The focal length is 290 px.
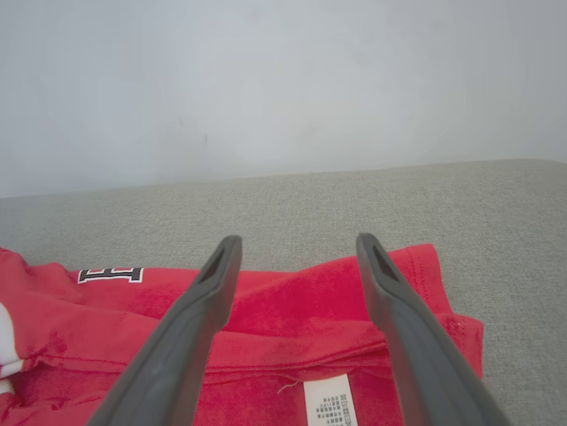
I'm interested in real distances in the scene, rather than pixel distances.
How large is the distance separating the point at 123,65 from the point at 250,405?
0.51m

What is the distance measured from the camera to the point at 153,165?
1.926 ft

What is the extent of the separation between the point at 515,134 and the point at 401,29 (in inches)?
10.41

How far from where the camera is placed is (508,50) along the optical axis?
365mm

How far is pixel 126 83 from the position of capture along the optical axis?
0.48 meters

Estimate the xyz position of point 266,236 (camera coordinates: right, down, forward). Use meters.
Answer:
(-0.016, 0.021, 0.259)

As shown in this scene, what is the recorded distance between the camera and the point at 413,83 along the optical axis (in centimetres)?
41.7

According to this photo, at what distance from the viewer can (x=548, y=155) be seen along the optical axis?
0.46 metres

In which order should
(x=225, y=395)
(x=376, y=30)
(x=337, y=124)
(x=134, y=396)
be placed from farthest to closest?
(x=337, y=124) > (x=376, y=30) > (x=225, y=395) > (x=134, y=396)

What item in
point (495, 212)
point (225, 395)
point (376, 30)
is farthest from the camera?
point (376, 30)

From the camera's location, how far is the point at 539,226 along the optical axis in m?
0.22

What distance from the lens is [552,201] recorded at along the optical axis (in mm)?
246

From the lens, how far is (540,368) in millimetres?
145

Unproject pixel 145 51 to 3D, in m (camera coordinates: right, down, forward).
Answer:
(-0.206, -0.240, 0.439)

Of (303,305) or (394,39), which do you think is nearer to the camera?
(303,305)

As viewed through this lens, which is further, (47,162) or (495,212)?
(47,162)

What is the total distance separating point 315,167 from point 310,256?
0.33 m

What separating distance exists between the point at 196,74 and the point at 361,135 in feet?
0.92

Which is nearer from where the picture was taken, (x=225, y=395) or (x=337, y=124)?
(x=225, y=395)

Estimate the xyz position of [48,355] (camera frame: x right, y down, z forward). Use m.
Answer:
(-0.141, 0.085, 0.177)

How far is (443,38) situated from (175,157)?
486mm

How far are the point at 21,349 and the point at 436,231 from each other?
0.30 m

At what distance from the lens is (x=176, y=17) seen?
1.318 ft
